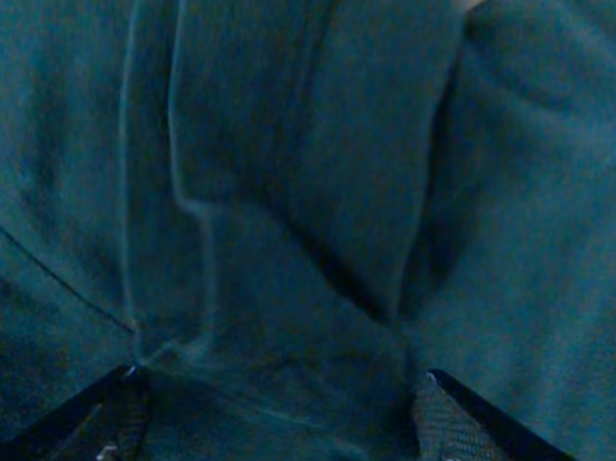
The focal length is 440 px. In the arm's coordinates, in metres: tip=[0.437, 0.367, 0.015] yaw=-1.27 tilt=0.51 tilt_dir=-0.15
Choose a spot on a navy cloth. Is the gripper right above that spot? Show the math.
Navy cloth: at (295, 194)
Where the gripper would land: (263, 373)
Offset right in the picture ~ 0.006 m
Offset up in the picture ~ 0.043 m
Picture right, in the arm's axes = (cos(yaw), sin(yaw)) = (cos(-1.27), sin(-1.27)) = (0.296, -0.955)
Picture up, in the arm's axes = (-sin(yaw), cos(yaw)) = (0.955, 0.296)
Move = offset right * picture right + offset up * picture up = 0.006 * (0.296, -0.955) + 0.043 * (0.955, 0.296) = (0.043, 0.007) m
Goal = tip + move = (0.437, 0.367) + (0.043, 0.007) = (0.480, 0.374) m
Distance to move = sqrt(0.043**2 + 0.007**2) = 0.044 m
Lined up (within 0.02 m)? 0.044 >= 0.02, so no
